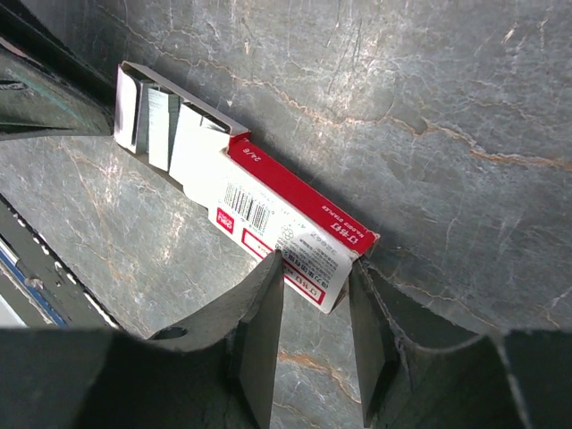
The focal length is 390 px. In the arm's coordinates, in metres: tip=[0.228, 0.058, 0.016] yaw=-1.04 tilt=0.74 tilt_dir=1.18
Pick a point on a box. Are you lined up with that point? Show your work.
Box: pixel (270, 212)
Spot straight below the gripper: (315, 259)
Gap right in the image ≈ -0.014 m
Gap up in the image ≈ 0.019 m
Image right, in the arm's axes = (cos(yaw), sin(yaw)) = (cos(-1.04), sin(-1.04)) = (0.506, -0.862)
Image up, in the arm's axes = (-sin(yaw), cos(yaw)) = (0.862, 0.506)
Move = gap right × image right + gap up × image up = -0.014 × (0.506, -0.862) + 0.019 × (0.862, 0.506) = (0.009, 0.022) m
Target = tip + move = (0.228, 0.058) + (0.009, 0.022) = (0.237, 0.080) m
Distance to move = √(0.009² + 0.022²) = 0.024 m
Lined up (within 0.02 m)? 0.024 ≥ 0.02, so no
